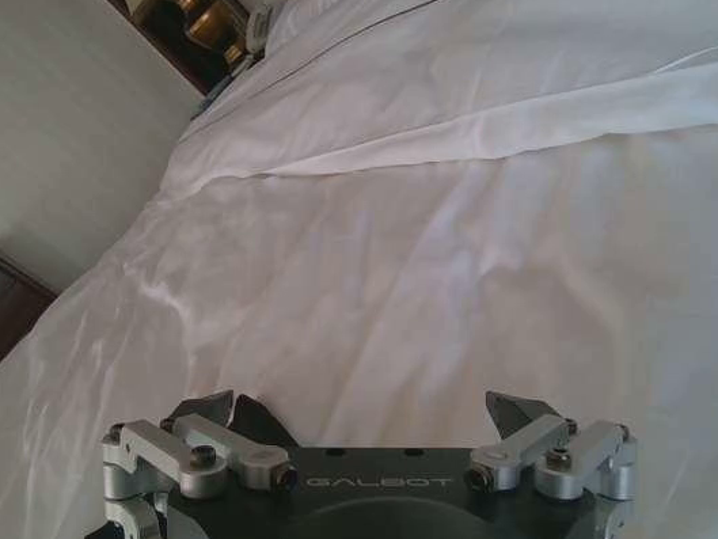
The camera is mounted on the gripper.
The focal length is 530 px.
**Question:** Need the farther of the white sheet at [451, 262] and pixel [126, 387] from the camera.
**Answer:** pixel [126, 387]

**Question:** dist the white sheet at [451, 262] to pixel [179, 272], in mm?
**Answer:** around 512mm

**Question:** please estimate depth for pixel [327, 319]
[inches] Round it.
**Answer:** around 16in

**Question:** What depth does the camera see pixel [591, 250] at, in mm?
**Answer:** around 285mm

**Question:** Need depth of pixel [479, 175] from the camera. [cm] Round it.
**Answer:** around 40cm

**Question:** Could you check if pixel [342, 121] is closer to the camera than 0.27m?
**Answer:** no

